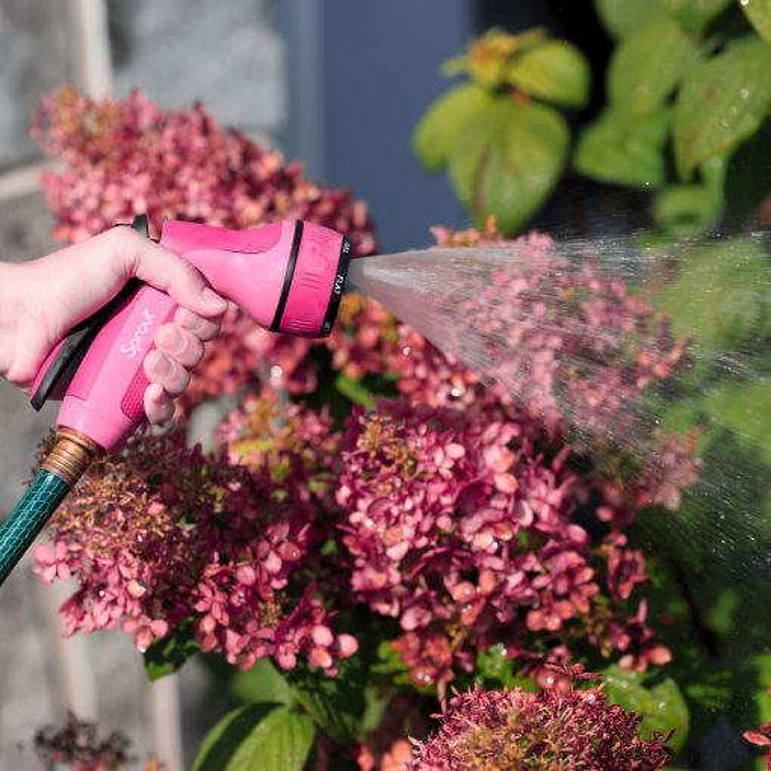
Which would the camera see as farther away: the brass hose connector at pixel <71, 455> or the hydrangea bloom cluster at pixel <188, 189>?
=> The hydrangea bloom cluster.
What's the biggest dimension of the hydrangea bloom cluster at pixel <188, 189>?
=> 25 cm.
In this image, is the brass hose connector at pixel <71, 455> narrower than 4 cm? (Y/N)
=> Y.
